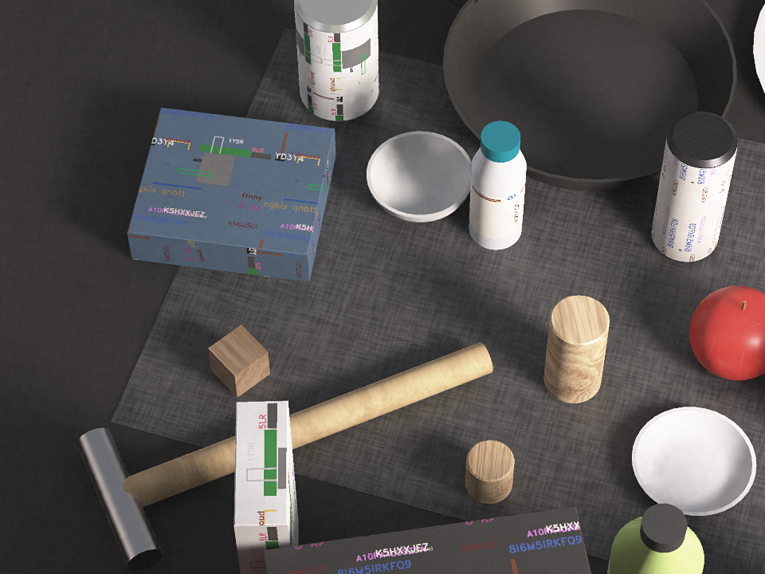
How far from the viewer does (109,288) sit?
5.767 ft

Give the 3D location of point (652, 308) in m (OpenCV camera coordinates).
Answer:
(0.211, 0.017, 1.742)

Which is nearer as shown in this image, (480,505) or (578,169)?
(480,505)

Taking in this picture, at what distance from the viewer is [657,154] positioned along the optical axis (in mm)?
1820

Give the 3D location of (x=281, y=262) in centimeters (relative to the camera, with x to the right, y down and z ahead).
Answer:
(-7.9, -1.9, 174.1)

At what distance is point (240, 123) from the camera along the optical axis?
1797 mm

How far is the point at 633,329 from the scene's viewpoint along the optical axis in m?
1.732

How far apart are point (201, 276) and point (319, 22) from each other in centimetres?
22.1

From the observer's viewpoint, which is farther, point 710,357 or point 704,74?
point 704,74

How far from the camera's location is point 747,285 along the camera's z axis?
1.753 m

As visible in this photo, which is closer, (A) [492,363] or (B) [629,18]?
(A) [492,363]

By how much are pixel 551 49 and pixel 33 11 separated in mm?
446

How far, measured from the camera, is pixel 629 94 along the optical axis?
6.082 feet

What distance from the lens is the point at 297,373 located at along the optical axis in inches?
67.41

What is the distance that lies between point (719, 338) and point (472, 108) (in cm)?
31.2

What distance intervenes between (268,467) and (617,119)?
1.727 ft

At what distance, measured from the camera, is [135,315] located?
174.4 centimetres
